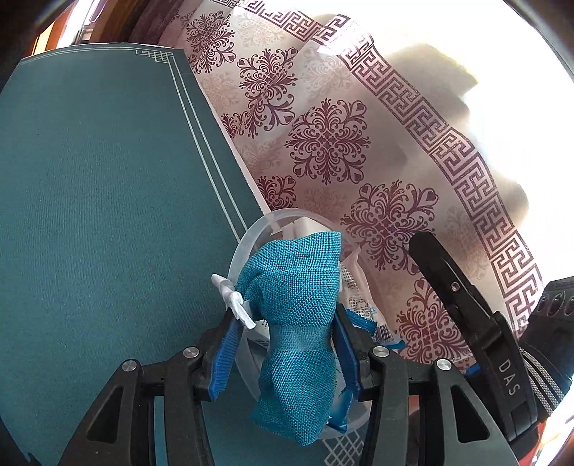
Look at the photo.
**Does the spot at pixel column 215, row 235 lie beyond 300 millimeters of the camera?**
No

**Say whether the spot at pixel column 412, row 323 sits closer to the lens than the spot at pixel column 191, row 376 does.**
No

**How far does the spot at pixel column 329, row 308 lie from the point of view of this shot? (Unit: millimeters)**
~97 millimeters

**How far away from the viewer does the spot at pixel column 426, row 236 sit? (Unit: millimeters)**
~107 millimeters

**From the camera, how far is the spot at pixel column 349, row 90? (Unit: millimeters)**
~218 millimeters

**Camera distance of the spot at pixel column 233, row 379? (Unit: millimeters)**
~138 millimeters

